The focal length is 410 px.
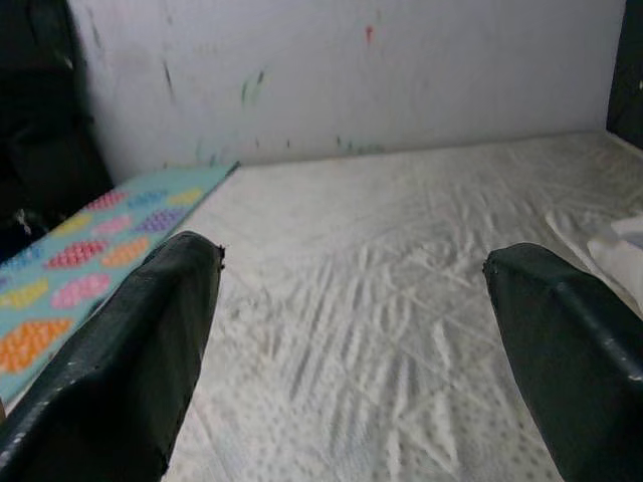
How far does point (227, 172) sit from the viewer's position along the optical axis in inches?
58.83

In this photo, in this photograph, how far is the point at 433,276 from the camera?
30.15 inches

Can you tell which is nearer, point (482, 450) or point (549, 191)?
point (482, 450)

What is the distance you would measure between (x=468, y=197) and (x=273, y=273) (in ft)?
1.735

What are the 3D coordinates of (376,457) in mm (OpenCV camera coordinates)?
(66, 259, 478)

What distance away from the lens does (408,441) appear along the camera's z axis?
1.604 feet

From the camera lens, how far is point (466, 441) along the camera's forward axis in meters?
0.478

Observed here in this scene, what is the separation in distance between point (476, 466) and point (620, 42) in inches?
49.59

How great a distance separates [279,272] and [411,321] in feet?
1.019

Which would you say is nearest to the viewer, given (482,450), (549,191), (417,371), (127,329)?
(127,329)

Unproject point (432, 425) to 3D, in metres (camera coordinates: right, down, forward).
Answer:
(0.139, 0.233, 0.503)

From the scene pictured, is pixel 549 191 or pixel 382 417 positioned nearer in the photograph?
pixel 382 417

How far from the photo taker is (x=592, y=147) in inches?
45.83

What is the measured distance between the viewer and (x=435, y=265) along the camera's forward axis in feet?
2.614

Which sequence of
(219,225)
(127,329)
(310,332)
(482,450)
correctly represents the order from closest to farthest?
(127,329) → (482,450) → (310,332) → (219,225)

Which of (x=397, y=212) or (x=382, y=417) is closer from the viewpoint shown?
(x=382, y=417)

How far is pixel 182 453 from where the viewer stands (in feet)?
1.722

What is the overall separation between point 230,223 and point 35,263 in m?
0.531

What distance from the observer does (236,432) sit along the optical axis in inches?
21.18

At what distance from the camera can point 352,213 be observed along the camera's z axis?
3.460 feet

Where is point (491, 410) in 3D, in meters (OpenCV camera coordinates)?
(0.214, 0.217, 0.509)

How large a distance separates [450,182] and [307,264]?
50.5 centimetres

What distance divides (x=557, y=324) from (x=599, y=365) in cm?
1.1
